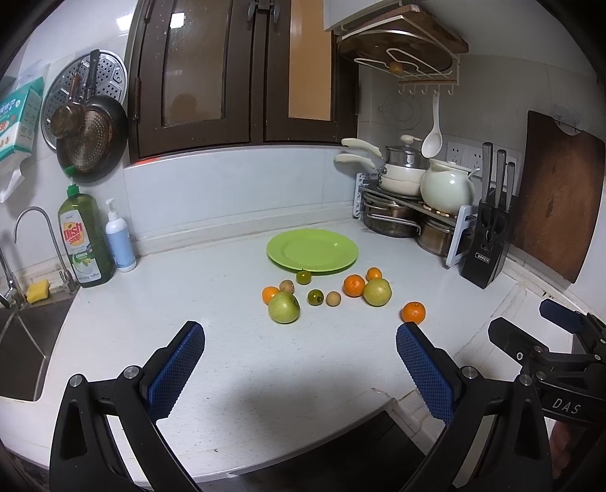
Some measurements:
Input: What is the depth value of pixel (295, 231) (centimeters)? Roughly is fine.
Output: Pixel (295, 231) sits 65 centimetres from the camera.
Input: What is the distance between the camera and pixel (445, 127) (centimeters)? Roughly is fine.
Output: Pixel (445, 127) lies at roughly 58 centimetres from the camera.
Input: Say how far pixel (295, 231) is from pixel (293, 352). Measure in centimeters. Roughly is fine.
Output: The distance from pixel (295, 231) to pixel (293, 352) is 40 centimetres.
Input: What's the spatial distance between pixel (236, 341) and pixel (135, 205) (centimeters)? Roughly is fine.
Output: Between pixel (236, 341) and pixel (135, 205), the distance is 47 centimetres.
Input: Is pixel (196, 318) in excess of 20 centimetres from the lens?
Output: yes
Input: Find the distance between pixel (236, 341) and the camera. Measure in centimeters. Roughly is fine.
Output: From the lens, pixel (236, 341) is about 33 centimetres away.
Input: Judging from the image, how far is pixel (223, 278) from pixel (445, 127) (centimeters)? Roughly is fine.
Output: The direct distance between pixel (223, 278) and pixel (445, 127) works out to 82 centimetres.
